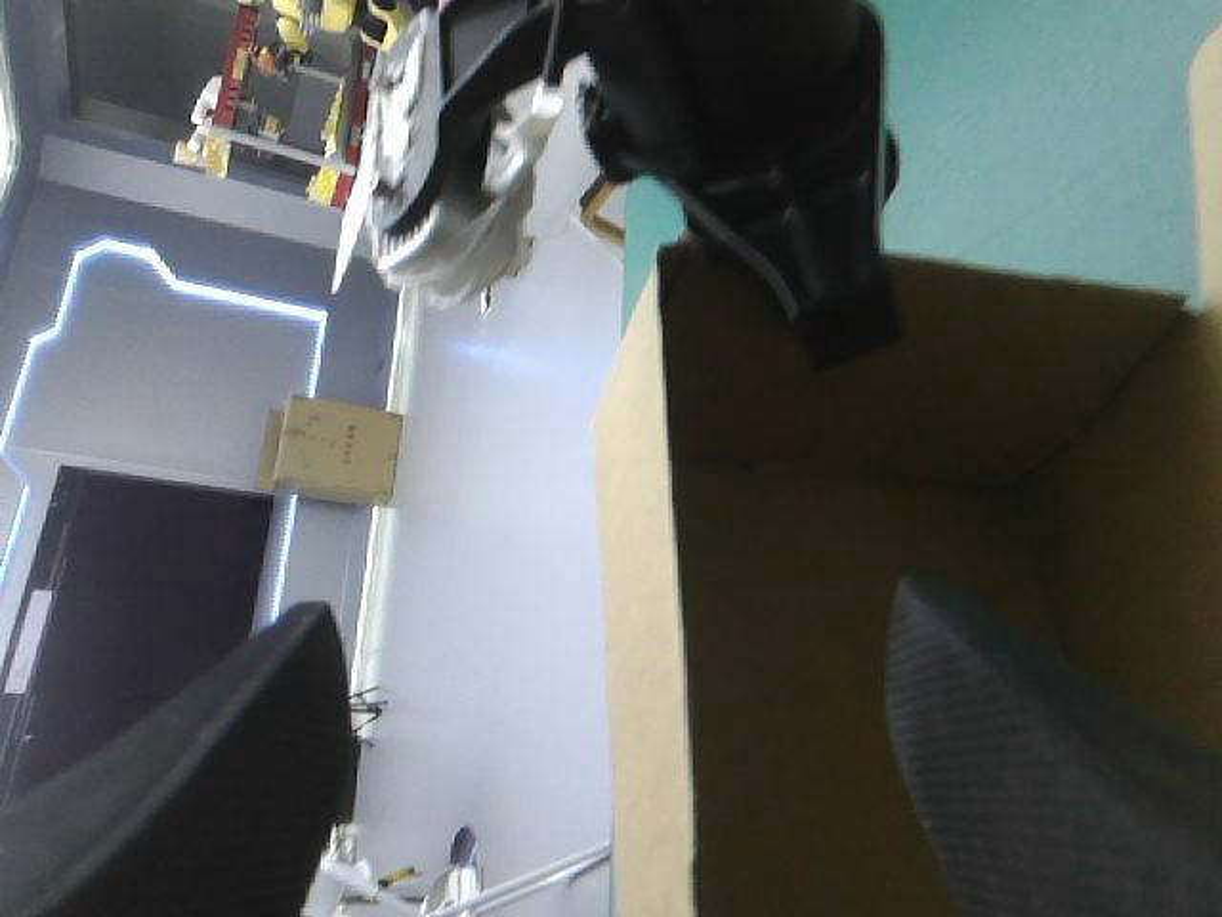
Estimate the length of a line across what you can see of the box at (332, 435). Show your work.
Real size ≈ 61.3 cm
Edge pixels: (323, 500), (338, 401)
Size in the image = √((338 - 323)² + (500 - 401)²) = 100 px
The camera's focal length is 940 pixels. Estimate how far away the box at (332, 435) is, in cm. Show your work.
Distance from the camera = focal length × real size / size in the image = 940 × 61.3 / 100 = 576.2 cm
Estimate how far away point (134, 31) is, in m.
4.678
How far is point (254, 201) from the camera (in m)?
5.761
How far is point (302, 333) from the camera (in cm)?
582.3
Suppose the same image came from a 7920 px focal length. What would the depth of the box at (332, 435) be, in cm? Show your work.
Distance from the camera = focal length × real size / size in the image = 7920 × 61.3 / 100 = 4855.0 cm
